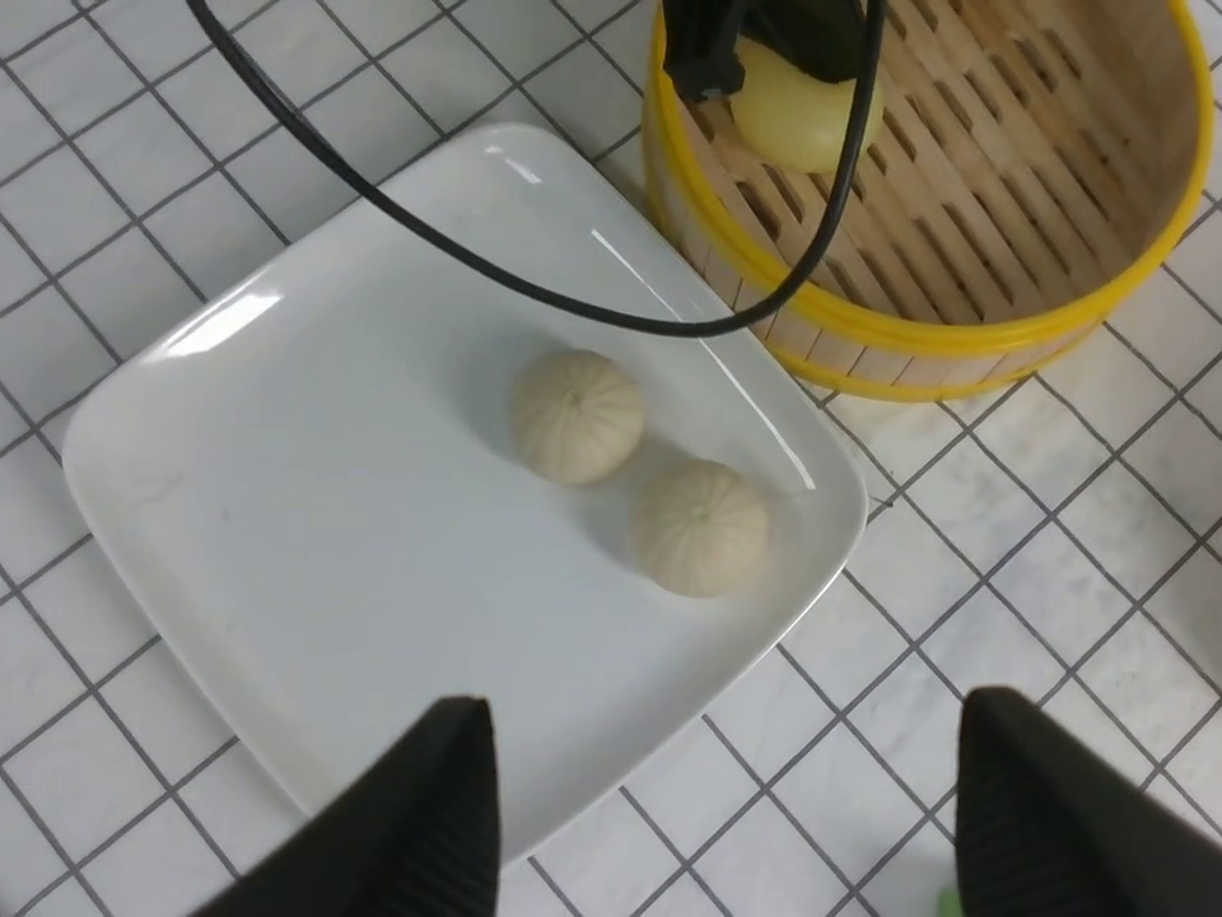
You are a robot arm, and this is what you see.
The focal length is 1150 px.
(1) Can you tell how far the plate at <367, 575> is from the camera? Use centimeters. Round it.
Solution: 44 centimeters.
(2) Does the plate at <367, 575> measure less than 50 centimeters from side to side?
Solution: Yes.
